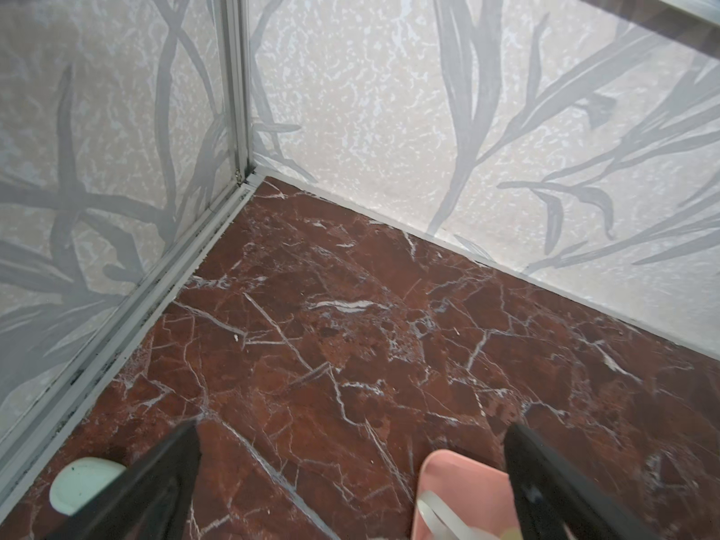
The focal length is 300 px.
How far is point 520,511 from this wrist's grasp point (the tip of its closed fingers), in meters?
0.051

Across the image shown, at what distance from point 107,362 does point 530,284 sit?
0.661 m

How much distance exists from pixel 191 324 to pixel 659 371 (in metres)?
0.757

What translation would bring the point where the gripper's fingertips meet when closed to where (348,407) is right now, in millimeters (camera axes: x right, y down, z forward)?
(-13, 109, 280)

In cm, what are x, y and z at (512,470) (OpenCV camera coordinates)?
(4.6, 5.7, 9.3)

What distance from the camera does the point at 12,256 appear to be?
0.890 feet

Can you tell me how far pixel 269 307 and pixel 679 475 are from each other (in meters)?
0.620

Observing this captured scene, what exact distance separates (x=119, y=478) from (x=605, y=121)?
22.01 inches

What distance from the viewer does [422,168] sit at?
51.9 cm

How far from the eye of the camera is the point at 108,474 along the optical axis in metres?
0.267

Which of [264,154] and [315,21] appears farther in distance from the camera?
[264,154]

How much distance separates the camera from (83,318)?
368 millimetres

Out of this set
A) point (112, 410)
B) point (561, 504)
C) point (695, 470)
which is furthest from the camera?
point (695, 470)

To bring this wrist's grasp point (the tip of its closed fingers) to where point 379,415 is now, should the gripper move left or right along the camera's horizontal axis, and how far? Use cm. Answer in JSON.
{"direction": "right", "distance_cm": 2.5}

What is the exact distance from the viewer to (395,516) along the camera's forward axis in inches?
12.86

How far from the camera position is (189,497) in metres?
0.089

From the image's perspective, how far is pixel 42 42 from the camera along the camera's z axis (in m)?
0.238

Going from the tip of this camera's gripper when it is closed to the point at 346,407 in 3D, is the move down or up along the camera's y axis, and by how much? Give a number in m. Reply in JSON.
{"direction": "down", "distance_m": 0.109}

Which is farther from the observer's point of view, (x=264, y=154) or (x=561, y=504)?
(x=264, y=154)

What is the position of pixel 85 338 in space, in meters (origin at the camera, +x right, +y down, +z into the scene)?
(-0.350, 0.081, 0.378)

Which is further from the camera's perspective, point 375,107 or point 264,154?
point 264,154

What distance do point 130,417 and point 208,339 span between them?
4.03 inches

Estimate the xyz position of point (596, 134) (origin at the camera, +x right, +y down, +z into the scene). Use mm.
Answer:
(323, -174, 420)

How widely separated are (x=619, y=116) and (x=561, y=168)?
0.084 m

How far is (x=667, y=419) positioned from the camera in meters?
0.486

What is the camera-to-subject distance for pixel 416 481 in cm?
35.0

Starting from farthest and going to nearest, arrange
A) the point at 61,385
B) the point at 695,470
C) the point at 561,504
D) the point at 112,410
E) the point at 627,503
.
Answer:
the point at 695,470, the point at 627,503, the point at 61,385, the point at 112,410, the point at 561,504
